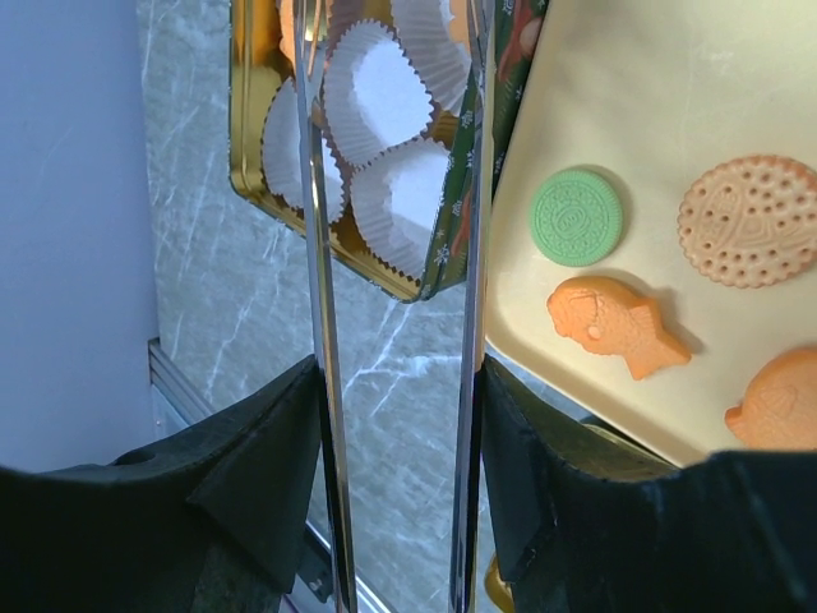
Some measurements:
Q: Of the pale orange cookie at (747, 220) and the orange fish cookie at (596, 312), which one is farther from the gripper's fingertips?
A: The pale orange cookie
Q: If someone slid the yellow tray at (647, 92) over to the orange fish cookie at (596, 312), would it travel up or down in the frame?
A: Down
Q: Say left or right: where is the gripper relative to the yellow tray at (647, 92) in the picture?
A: Left
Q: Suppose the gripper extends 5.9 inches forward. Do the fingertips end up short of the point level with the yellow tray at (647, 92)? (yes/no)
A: No
